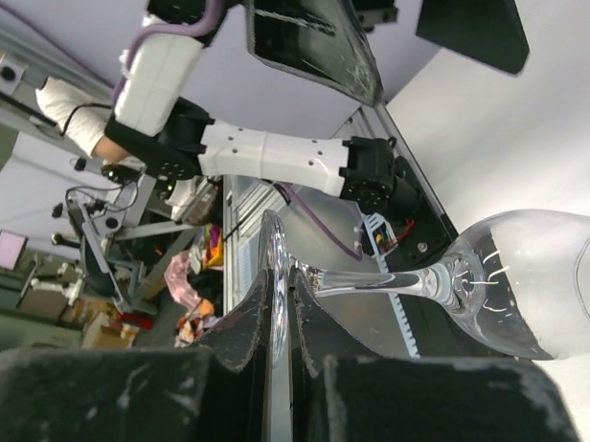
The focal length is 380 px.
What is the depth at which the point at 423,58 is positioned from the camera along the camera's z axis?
741mm

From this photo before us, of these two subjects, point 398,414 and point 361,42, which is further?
point 361,42

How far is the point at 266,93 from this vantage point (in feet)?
2.47

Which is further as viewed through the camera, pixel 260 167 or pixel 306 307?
pixel 260 167

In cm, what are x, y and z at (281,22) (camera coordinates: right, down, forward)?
(-0.7, -9.7, 18.3)

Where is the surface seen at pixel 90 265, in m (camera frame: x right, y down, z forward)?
(-0.308, 0.067, 0.558)

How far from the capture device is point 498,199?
47.4 cm

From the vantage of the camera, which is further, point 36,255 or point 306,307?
point 36,255

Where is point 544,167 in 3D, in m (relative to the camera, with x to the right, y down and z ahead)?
(0.296, -0.063, 0.443)

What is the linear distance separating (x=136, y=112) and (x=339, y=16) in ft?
1.08

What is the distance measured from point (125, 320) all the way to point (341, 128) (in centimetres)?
356.8

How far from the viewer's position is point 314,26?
6.62 inches

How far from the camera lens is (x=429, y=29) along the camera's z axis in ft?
0.74

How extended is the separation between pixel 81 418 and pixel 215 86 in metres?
0.77

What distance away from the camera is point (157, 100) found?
0.40m

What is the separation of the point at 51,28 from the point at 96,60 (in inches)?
3.00

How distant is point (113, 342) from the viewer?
3943mm

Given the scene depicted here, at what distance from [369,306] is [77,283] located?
302.1 centimetres

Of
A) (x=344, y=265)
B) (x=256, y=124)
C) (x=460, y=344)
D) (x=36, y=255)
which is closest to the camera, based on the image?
(x=460, y=344)

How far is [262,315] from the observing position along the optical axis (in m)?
0.10

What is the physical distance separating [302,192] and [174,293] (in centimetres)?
205.3

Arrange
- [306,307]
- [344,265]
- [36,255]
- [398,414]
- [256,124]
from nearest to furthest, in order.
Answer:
[398,414] → [306,307] → [344,265] → [256,124] → [36,255]

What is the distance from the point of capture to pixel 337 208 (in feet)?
2.41
